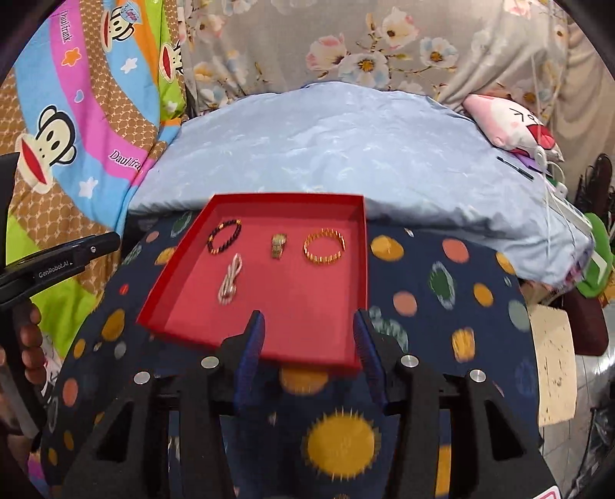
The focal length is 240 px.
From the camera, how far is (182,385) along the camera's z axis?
61mm

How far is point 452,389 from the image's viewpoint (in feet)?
0.206

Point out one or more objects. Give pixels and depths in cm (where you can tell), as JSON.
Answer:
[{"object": "small gold watch", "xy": [278, 245], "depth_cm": 32.5}, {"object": "dark beaded bracelet", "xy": [224, 235]}, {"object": "floral sheet", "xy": [346, 46]}, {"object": "gold bangle", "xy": [324, 246]}, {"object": "shallow red tray", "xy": [185, 250], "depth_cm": 30.1}, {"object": "pale coiled chain", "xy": [231, 284]}]

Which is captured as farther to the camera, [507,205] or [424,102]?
[424,102]

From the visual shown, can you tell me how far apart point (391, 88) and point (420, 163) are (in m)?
0.676

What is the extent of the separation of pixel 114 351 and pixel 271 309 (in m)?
0.240

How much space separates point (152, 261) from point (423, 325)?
1.367 ft

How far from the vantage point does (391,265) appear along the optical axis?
30.4 cm

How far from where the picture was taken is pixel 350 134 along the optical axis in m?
0.545

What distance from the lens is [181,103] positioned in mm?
731

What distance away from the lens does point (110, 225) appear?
1.215 ft

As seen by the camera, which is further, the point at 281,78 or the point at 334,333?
the point at 281,78

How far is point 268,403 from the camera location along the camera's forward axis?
197 mm

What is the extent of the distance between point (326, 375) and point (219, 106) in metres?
1.228

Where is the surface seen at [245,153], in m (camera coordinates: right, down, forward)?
(-0.143, -0.238, 0.492)

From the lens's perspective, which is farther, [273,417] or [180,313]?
[180,313]

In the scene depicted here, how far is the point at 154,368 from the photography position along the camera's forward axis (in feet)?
0.720

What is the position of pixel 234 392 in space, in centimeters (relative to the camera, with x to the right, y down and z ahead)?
(-2.4, 4.4, 6.6)
